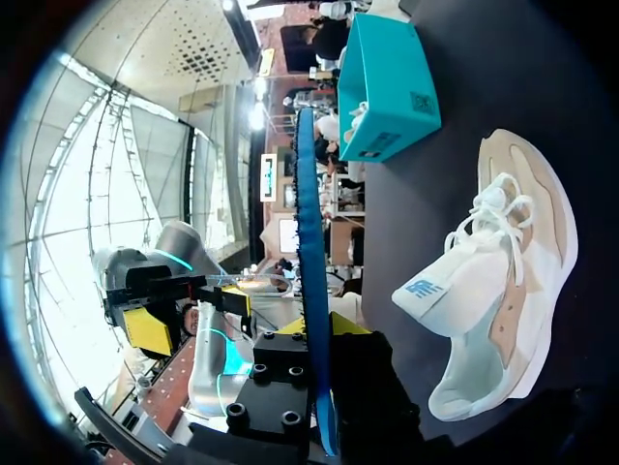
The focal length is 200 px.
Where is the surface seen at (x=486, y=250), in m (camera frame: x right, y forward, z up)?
(0.114, 0.108, -0.008)

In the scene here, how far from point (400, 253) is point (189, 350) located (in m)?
4.194

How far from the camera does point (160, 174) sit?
3.980m

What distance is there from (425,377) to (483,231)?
0.363m

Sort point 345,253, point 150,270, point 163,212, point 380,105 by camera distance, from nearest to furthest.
point 150,270 < point 380,105 < point 345,253 < point 163,212

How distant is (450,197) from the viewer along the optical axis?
0.288 meters

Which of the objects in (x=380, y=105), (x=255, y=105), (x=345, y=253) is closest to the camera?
(x=380, y=105)

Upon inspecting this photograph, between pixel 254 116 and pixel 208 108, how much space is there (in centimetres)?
171.4

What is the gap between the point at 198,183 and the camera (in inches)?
209.65

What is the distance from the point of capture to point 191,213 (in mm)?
5210

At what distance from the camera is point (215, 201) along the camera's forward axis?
6054 millimetres

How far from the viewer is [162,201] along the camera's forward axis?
164.92 inches

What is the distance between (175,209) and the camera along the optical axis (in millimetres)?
4672

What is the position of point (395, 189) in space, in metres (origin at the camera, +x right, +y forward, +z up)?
(0.198, 0.529, 0.135)

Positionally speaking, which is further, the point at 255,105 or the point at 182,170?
the point at 255,105

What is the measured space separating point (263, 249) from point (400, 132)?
299.00 inches

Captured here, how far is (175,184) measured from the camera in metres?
4.585

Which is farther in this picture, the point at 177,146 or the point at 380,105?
the point at 177,146

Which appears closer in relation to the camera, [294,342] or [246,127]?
[294,342]

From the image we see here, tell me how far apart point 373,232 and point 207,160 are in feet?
21.727

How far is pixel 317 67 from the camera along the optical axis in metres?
4.177

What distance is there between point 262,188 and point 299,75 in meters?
4.101

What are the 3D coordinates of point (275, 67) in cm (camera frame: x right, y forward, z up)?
(-150.0, 454.1, 531.0)
